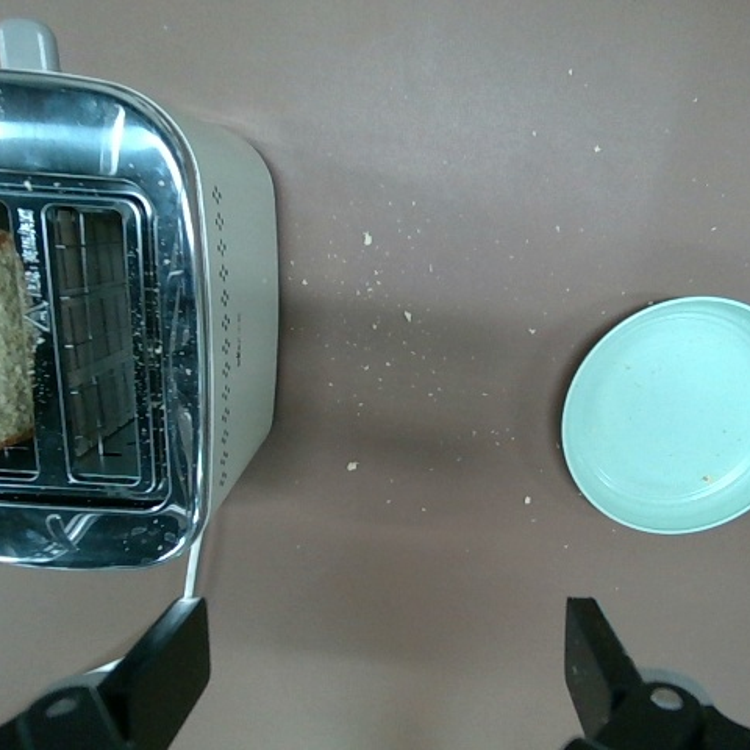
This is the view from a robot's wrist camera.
<question>quick depth q: does the toaster need to go farther from the cam or closer to the cam to get to the mint-green plate at (688, 407)?
[A] closer
[B] farther</question>
<answer>B</answer>
<question>which way does the toaster need to move to get to the mint-green plate at (688, 407)? left or right?
[A] right
[B] left</question>
<answer>A</answer>
<question>On screen, must the toaster move down or up to reach the mint-green plate at (688, 407)?
[A] up
[B] down</question>
<answer>B</answer>
